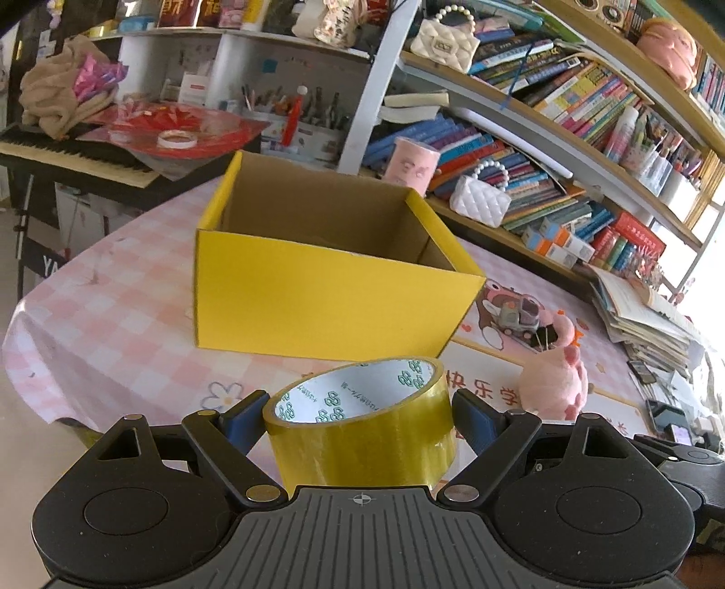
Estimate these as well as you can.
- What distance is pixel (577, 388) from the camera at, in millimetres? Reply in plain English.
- Pixel (577, 388) is at a depth of 305 mm.
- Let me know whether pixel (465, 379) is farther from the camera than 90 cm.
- No.
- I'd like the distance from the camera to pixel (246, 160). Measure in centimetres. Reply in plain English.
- From where the picture was taken, pixel (246, 160) is about 36.4 cm away.
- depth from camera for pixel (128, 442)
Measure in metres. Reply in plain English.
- From the lens, pixel (128, 442) is about 0.074 m away.
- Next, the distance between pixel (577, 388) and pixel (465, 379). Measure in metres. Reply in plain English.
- The 3D distance between pixel (577, 388) and pixel (465, 379) comes to 0.128 m.
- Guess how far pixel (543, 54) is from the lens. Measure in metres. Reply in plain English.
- In camera coordinates, pixel (543, 54) has a depth of 0.492 m.
